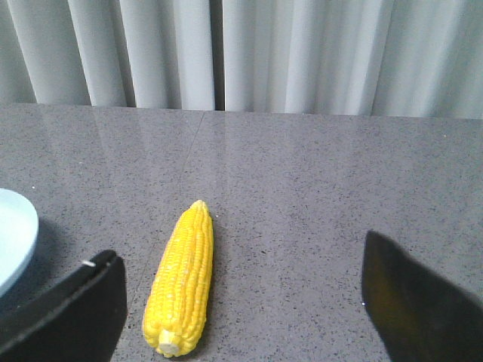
What depth does the camera see the plate at (x=19, y=219) at (cm)?
Answer: 42.8 centimetres
Quick one: fingertip distance to the corn at (x=175, y=313) (cm)?
Answer: 20.0 centimetres
Left/right offset of the plate at (x=19, y=219) with respect to the end effector (cm)?
Answer: 25.6 centimetres to the left
